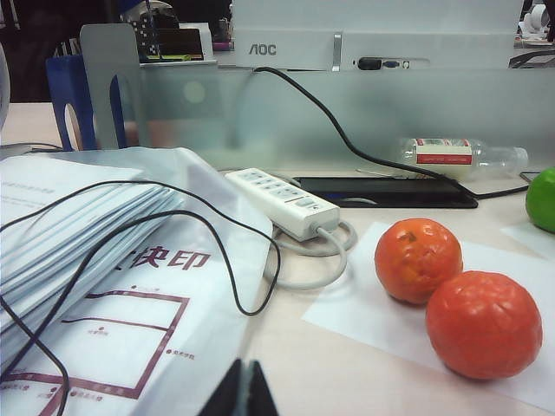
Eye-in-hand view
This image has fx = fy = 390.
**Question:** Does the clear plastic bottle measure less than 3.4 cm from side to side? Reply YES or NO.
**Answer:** NO

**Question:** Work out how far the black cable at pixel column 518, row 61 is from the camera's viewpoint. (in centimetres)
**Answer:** 79.0 cm

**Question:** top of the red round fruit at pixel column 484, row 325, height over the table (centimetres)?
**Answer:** 7.5 cm

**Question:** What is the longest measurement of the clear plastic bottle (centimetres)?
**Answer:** 19.8 cm

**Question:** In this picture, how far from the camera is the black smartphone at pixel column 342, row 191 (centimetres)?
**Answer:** 58.0 cm

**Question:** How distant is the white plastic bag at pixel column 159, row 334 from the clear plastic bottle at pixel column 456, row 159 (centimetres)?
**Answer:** 49.5 cm

